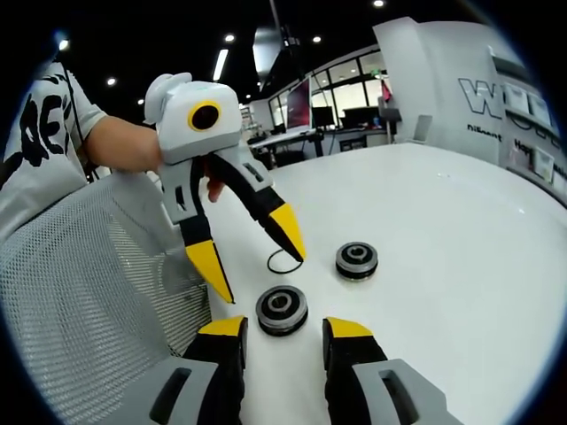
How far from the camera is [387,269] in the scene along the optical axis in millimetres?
166

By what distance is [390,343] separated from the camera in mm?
101

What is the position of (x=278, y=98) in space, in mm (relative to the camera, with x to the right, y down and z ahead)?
(-196, -3611, 4473)

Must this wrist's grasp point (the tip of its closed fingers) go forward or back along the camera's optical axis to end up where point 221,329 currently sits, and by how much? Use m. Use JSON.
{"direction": "back", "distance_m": 0.044}

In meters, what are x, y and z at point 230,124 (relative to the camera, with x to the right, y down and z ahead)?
(-0.046, -0.084, 0.136)

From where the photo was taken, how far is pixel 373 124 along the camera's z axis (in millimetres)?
2116

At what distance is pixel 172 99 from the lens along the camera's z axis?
0.315 feet

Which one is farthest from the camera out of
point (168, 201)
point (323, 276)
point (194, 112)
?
point (323, 276)

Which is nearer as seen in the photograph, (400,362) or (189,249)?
(400,362)

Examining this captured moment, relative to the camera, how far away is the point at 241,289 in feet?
0.605

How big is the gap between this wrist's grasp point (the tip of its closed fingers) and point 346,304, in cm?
5.3

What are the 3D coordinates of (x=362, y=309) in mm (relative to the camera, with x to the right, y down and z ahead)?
(64, 70, 136)

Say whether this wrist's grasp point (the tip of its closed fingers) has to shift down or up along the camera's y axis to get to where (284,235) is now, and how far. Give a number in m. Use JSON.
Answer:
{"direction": "up", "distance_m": 0.054}

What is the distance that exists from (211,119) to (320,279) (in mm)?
174

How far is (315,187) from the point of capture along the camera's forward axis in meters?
0.410

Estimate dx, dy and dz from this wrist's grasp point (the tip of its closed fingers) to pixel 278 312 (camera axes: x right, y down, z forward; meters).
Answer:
(-0.009, 0.004, 0.005)

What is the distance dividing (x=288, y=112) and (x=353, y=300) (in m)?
0.981

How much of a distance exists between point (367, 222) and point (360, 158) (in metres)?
0.456

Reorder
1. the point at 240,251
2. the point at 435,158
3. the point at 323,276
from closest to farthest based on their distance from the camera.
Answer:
1. the point at 323,276
2. the point at 240,251
3. the point at 435,158

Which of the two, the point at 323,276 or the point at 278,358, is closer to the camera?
the point at 278,358

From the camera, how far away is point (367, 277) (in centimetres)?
16.0

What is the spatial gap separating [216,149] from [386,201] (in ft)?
0.914

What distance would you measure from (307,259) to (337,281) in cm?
4.7

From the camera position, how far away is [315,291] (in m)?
0.165

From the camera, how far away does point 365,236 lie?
0.221 metres

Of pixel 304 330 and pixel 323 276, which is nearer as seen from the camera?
pixel 304 330

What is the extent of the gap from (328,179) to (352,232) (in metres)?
0.244
